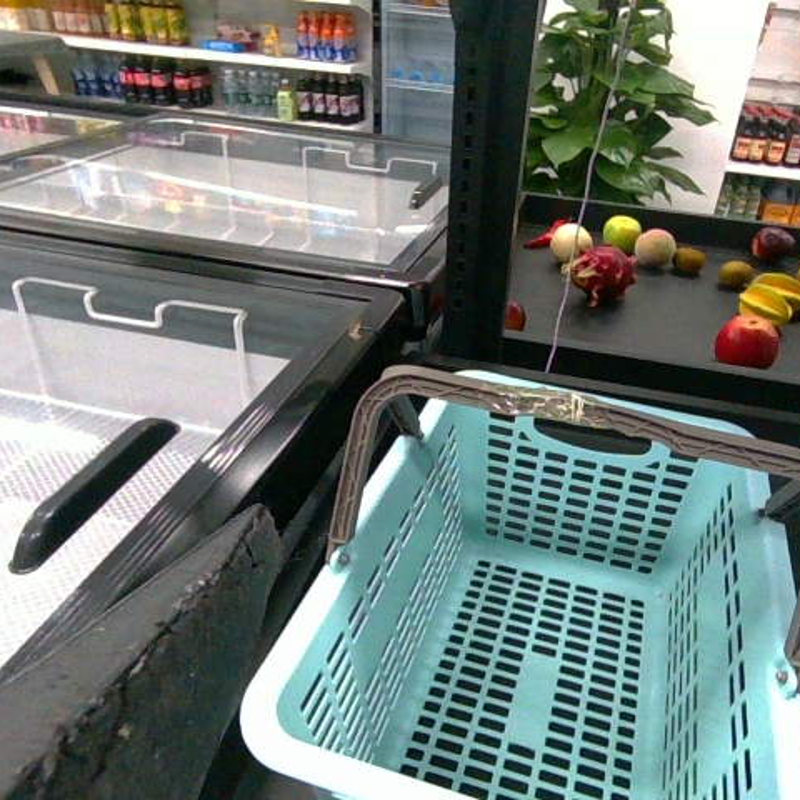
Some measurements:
Q: Suppose someone rolled the red apple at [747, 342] directly at the dragon fruit at [602, 270]. Would it head toward the right or left of the photo?
A: Left.
Q: Which piece, right or left, would the red apple land in if the picture were sliced top to bottom at a point between the red apple and the grey-brown handle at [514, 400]?
A: Right.
Q: If you cut the photo in half but wanted to keep the part of the basket at [550, 615], which half would you throw away, right or left?
A: Left.
Q: Using screen coordinates where y increases downward, is the dy needed to move a cursor from the grey-brown handle to the dragon fruit at [602, 270] negative or positive?
A: Negative.
